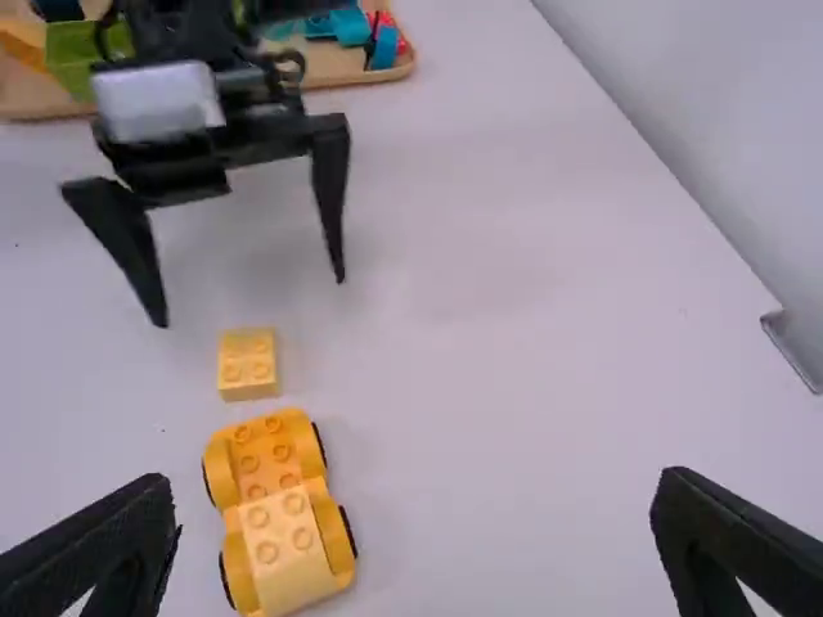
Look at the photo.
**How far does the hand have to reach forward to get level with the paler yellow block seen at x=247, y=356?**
7.2 inches

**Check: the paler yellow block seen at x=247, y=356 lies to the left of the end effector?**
yes

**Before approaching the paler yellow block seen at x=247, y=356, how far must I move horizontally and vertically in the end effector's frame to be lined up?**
left by 3.9 inches, then down by 3.0 inches

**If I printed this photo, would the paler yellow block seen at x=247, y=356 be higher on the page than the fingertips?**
yes

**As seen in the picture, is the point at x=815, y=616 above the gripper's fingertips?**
no

